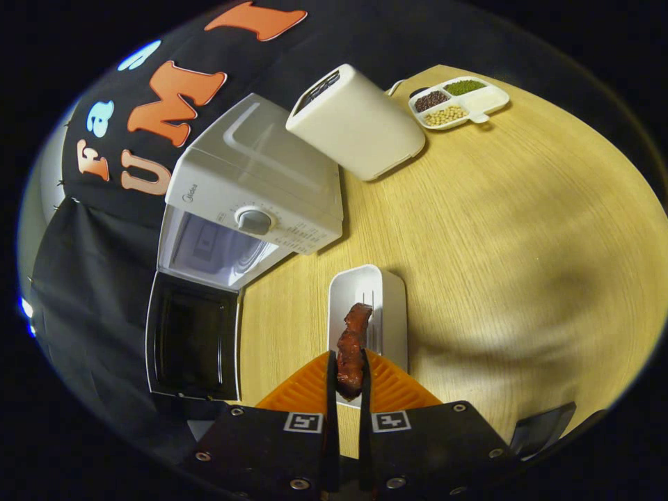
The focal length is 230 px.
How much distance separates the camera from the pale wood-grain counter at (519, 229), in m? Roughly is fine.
0.16 m

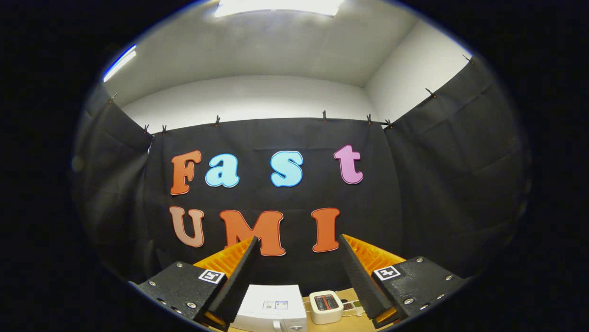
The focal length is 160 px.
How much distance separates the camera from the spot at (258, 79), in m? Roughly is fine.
2.06 m

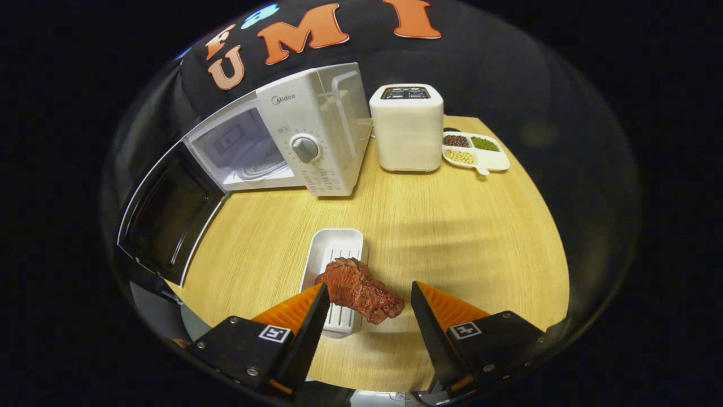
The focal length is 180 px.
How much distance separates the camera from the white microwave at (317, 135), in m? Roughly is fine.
0.22 m

